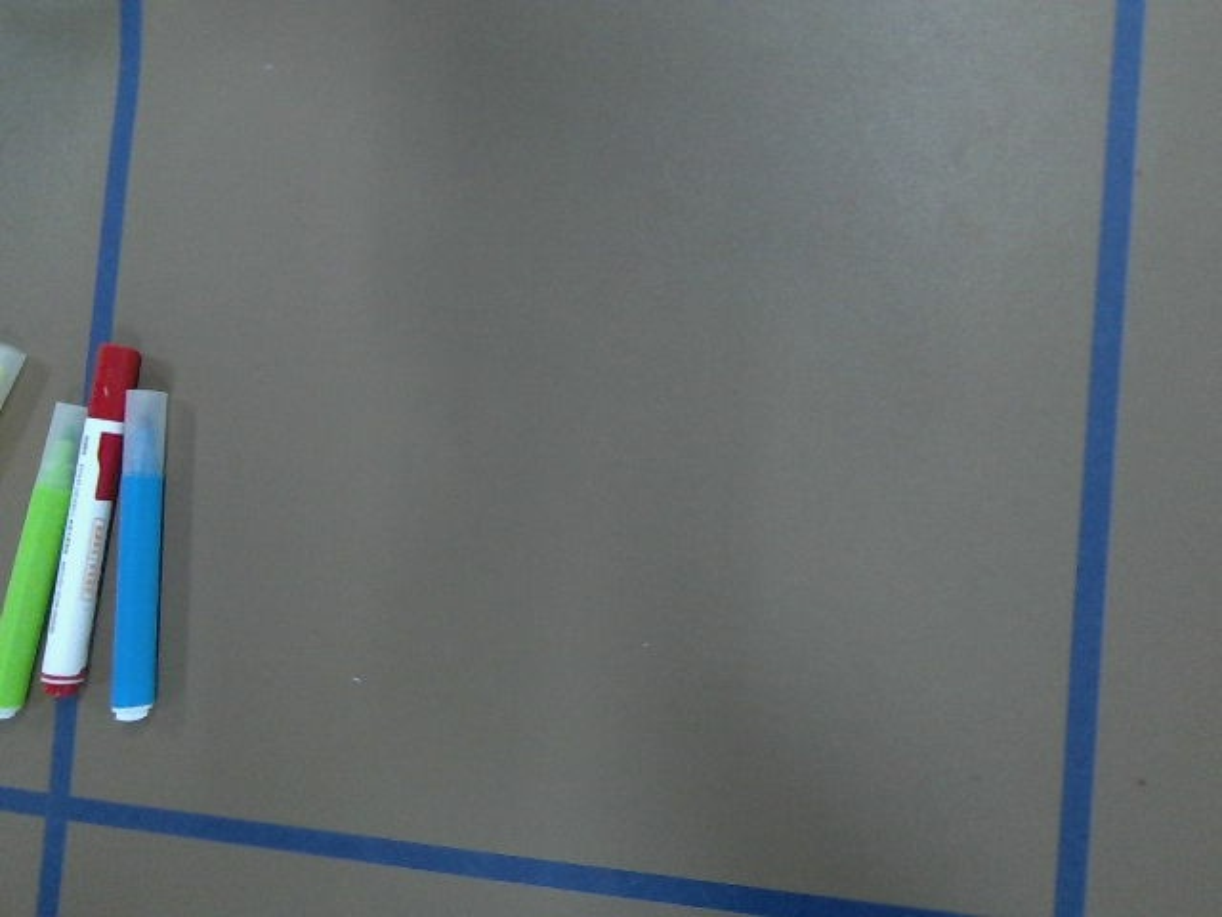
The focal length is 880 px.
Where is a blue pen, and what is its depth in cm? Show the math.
Location: (142, 486)
Endpoints: (132, 721), (145, 391)
Span in pixels = √((145 - 132)² + (721 - 391)²) = 330 px
True span ≈ 13.3 cm
Distance from the camera = focal length × true span / span in pixels = 880 × 13.3 / 330 = 35.5 cm
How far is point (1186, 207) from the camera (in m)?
0.312
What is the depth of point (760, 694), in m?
0.325
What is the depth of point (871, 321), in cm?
32.7
